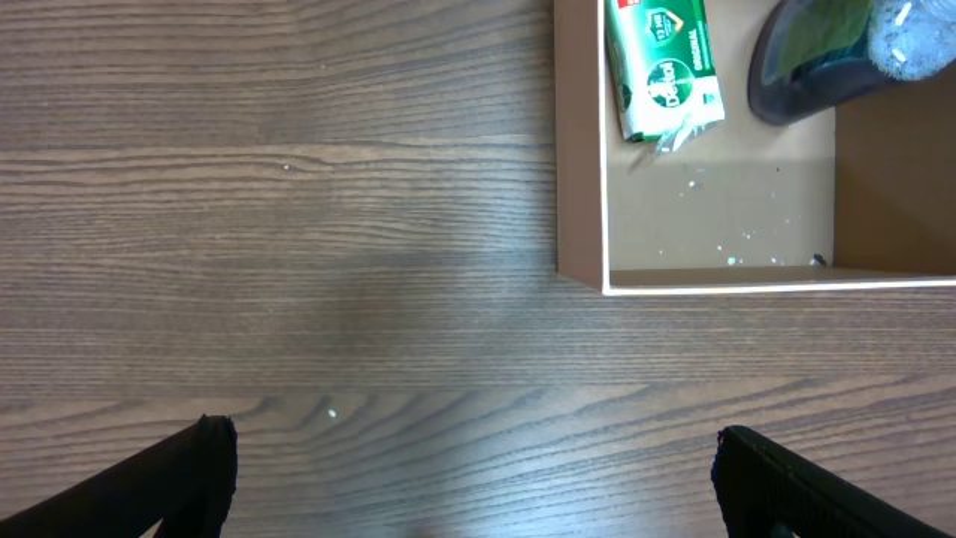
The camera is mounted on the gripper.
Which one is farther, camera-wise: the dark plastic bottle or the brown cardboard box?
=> the brown cardboard box
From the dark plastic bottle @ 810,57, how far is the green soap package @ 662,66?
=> 7 cm
